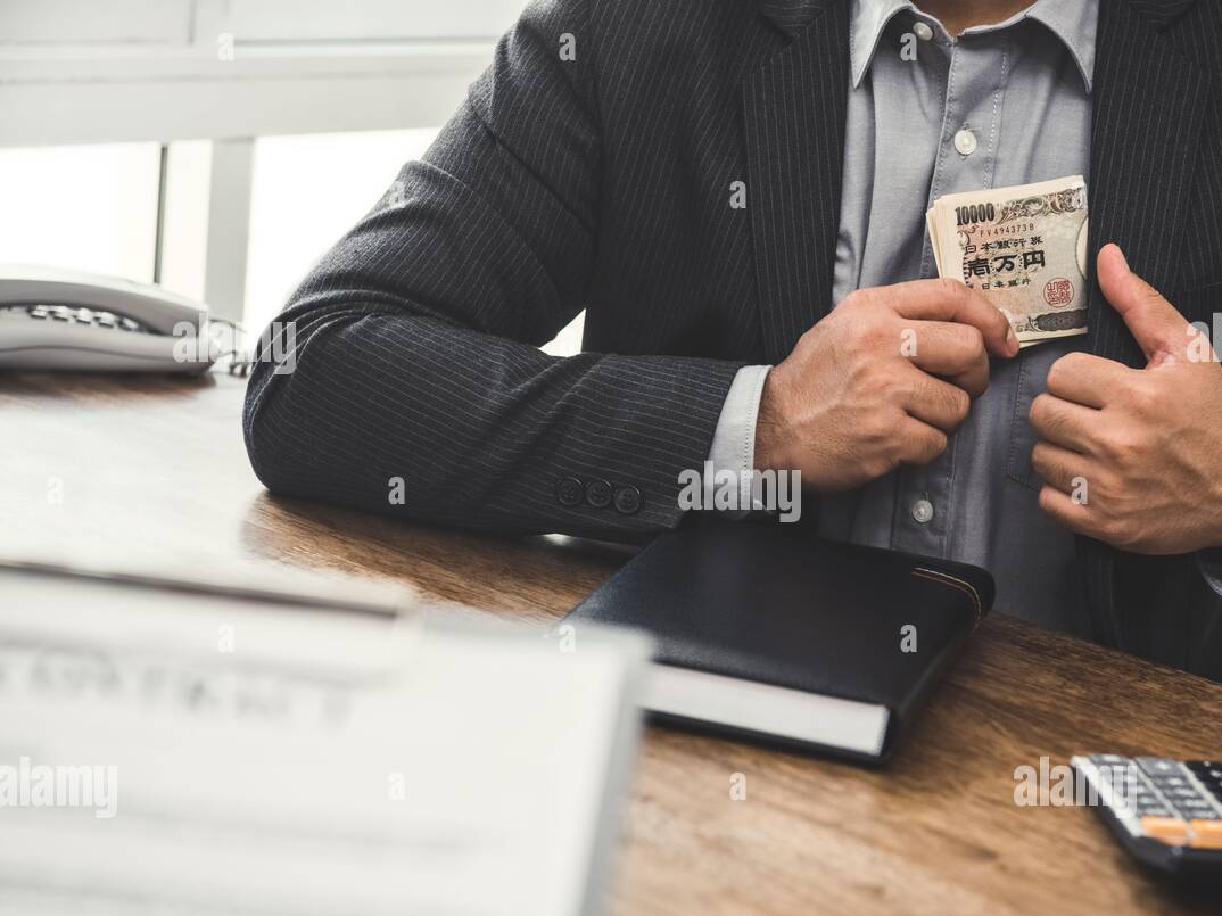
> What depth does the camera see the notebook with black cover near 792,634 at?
33 in
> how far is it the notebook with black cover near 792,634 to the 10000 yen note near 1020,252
13 in
